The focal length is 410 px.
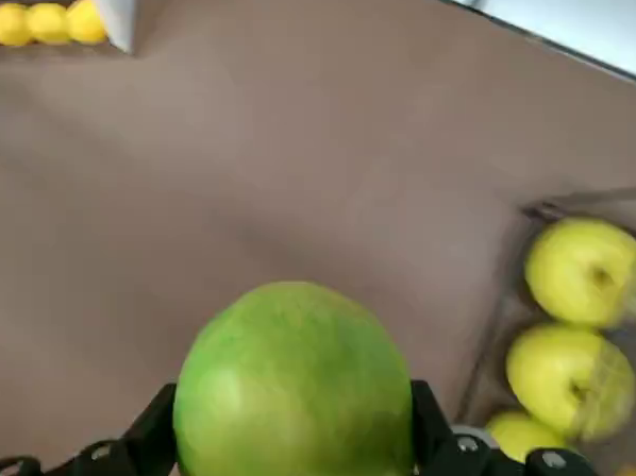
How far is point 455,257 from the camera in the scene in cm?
52.5

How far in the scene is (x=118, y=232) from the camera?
640mm

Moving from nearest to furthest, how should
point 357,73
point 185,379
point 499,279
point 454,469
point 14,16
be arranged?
1. point 454,469
2. point 185,379
3. point 499,279
4. point 357,73
5. point 14,16

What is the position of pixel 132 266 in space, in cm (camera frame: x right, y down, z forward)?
(-28.4, 4.3, 63.2)

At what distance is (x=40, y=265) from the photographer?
672mm

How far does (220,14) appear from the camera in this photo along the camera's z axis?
62.0 cm

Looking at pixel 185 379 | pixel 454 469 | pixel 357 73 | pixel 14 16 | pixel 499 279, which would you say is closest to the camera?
pixel 454 469

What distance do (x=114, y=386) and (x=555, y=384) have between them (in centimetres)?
60.2

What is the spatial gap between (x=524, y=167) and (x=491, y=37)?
0.175m

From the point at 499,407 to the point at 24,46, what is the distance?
0.923 meters

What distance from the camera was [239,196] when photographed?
59.8 centimetres

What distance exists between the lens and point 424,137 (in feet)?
1.778

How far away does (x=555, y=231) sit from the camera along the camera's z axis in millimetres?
420

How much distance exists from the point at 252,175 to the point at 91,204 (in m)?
0.273

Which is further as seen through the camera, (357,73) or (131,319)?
(131,319)

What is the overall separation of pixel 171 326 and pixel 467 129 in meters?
0.500

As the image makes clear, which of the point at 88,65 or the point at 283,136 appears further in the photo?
the point at 88,65

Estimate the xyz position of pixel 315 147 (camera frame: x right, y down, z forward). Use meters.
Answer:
(-0.003, -0.127, 0.576)

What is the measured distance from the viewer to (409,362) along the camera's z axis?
53.2 centimetres

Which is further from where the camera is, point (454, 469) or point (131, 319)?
point (131, 319)

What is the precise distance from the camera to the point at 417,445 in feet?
0.406

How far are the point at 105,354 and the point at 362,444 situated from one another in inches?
25.20

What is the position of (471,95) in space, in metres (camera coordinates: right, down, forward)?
(0.199, -0.185, 0.531)
